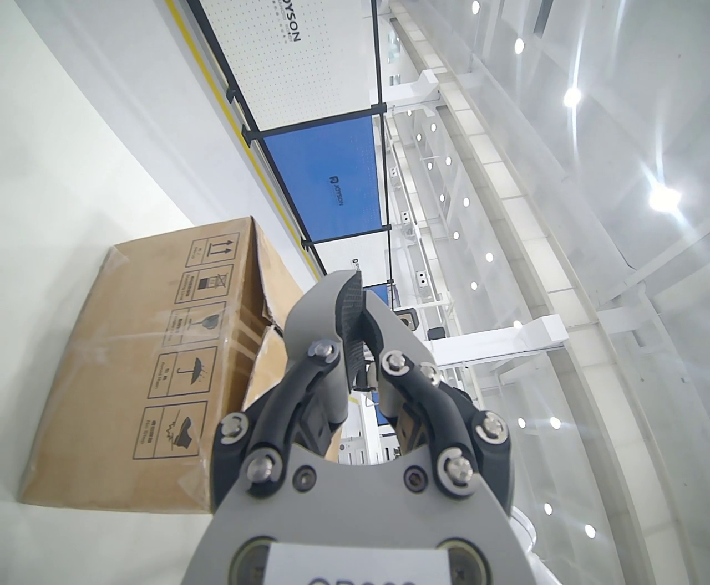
Q: Along the viewing direction, how far away is the spot at <310, 349>? [metres] Just the number.
A: 0.09
Q: Along the viewing direction, how far away is the spot at <484, 202>? [metres] Just the number.
A: 6.27
Q: Along the viewing direction, how far away is the spot at <294, 440>? [metres] Just the number.
A: 0.08
Q: Along the viewing direction, how far away is the spot at <618, 533>? [metres] Just the number.
A: 4.14
Q: Along the viewing direction, how far away is the spot at <449, 243>? [metres] Just the number.
A: 7.25
Q: Along the viewing direction, how far away is the spot at <440, 420>? [metres] Just the number.
A: 0.07
Q: The spot at <440, 420> from the spot at <198, 87>, distance? [metres] Just the number.
A: 2.20
